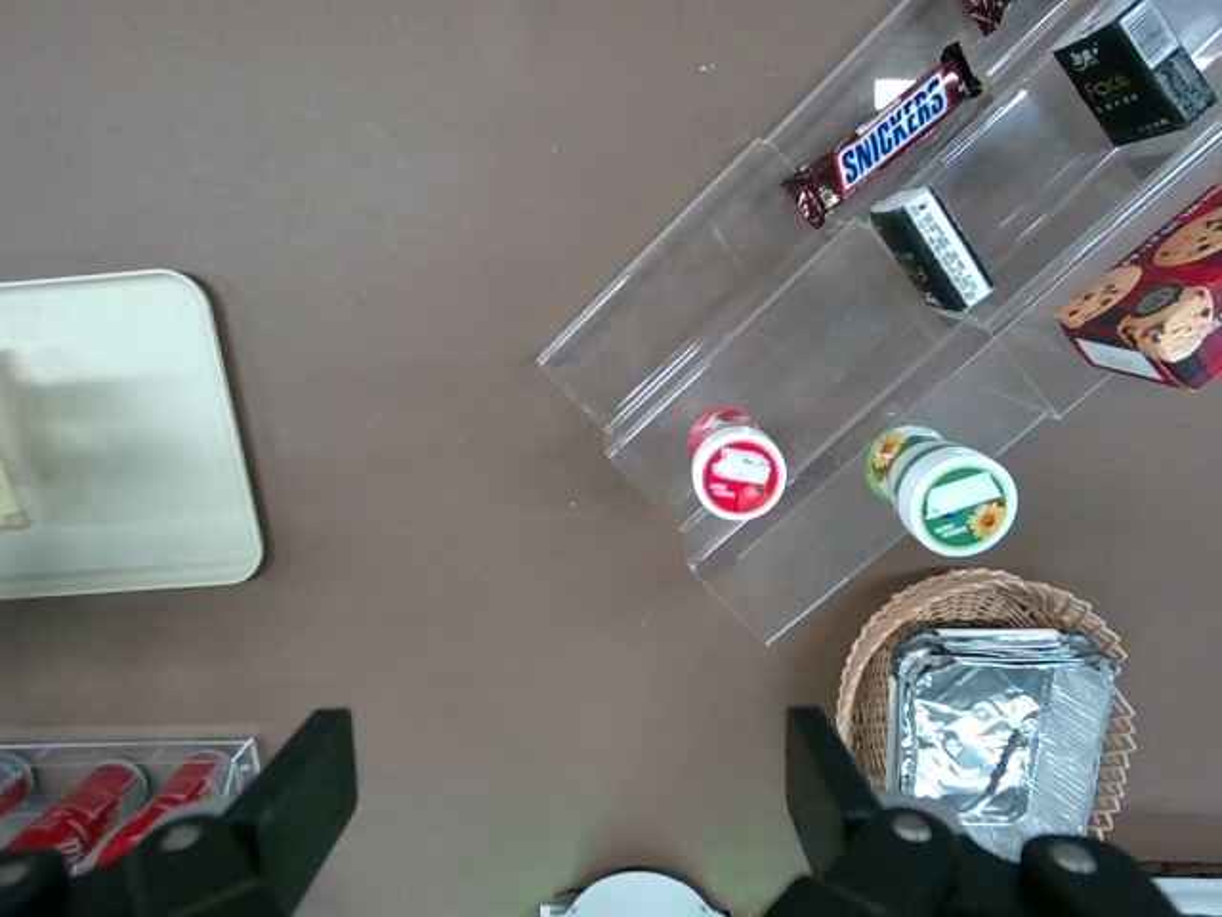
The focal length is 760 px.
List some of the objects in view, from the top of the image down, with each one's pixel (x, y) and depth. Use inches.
- brown candy bar: [825, 182]; 18.7 in
- black small box: [930, 247]; 16.6 in
- clear plastic bin: [820, 337]; 22.5 in
- round wicker basket: [959, 597]; 23.8 in

